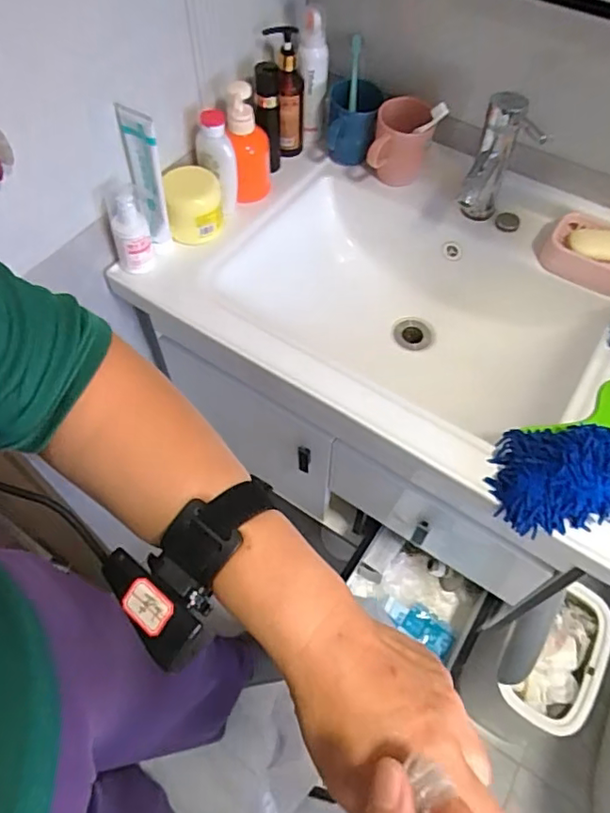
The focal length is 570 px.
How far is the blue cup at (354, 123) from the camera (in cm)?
86.1
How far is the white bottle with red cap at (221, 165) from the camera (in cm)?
77.6
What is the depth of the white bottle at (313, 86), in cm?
84.6
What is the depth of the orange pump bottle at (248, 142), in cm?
79.0
